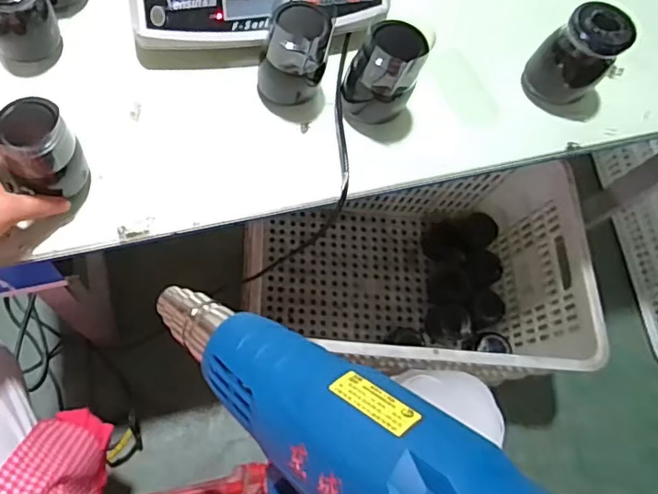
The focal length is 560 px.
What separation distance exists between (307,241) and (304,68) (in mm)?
677

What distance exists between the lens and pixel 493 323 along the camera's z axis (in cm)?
117.4

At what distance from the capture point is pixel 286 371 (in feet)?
0.979

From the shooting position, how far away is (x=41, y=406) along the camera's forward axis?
0.962 meters

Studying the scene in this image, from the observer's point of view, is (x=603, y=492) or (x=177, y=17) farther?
(x=603, y=492)

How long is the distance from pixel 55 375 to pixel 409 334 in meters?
0.674

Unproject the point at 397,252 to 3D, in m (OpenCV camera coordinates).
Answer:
(0.131, 0.006, 1.241)

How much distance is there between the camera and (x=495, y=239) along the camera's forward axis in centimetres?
121.8

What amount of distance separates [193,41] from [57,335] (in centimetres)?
70.7

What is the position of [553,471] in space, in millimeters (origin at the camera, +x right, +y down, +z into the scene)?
(413, 422, 1243)

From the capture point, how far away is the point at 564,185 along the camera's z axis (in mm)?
1030

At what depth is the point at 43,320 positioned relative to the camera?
1017mm

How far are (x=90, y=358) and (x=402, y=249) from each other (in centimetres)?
66.4

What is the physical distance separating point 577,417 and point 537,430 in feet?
0.331

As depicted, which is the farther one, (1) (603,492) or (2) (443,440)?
(1) (603,492)

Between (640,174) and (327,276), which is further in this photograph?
(327,276)

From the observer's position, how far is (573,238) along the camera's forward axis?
1.004 metres

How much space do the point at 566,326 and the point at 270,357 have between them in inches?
32.06

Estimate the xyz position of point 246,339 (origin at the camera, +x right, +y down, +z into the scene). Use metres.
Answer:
(-0.049, 0.051, 0.321)

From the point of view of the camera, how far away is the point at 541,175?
1.094m

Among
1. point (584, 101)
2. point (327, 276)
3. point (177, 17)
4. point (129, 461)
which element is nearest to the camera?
point (177, 17)

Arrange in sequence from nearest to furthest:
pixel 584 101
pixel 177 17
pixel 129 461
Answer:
pixel 177 17 → pixel 584 101 → pixel 129 461

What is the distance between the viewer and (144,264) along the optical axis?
3.232ft
